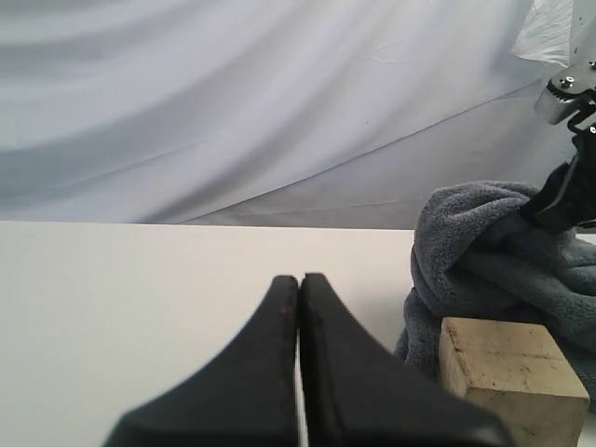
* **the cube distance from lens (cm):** 20.0
